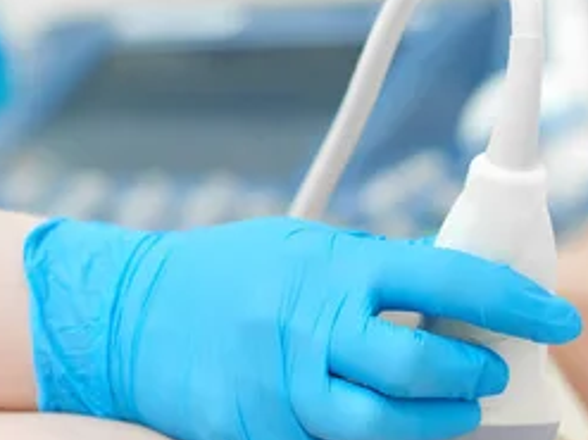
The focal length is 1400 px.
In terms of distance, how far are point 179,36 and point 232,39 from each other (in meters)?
0.06

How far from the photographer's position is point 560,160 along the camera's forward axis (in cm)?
112

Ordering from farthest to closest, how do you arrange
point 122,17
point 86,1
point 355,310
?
point 86,1, point 122,17, point 355,310

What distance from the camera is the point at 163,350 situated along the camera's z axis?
65cm

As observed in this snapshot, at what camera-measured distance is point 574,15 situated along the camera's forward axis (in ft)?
3.91

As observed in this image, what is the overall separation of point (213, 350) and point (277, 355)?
1.4 inches

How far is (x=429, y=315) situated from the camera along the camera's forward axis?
600 mm

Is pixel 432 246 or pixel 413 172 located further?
pixel 413 172

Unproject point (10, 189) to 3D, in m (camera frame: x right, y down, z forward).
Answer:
(-0.24, -0.03, 1.16)

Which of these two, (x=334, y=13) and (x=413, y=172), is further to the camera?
(x=334, y=13)

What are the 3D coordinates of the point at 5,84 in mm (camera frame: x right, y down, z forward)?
(-294, -138, 1405)

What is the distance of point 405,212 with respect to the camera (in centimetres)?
108

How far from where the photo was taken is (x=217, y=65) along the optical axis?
1398mm

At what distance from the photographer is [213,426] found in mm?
637

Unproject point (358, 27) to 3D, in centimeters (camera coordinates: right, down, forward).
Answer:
(6, -19, 135)

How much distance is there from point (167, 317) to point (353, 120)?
0.13 metres

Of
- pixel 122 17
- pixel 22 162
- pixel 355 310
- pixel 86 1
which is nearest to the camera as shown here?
pixel 355 310

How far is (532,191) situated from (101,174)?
673 mm

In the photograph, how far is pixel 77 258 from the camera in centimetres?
69

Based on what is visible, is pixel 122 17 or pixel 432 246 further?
pixel 122 17

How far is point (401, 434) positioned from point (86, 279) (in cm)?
18

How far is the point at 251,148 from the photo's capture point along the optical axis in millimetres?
1233

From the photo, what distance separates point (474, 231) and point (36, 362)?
23 cm
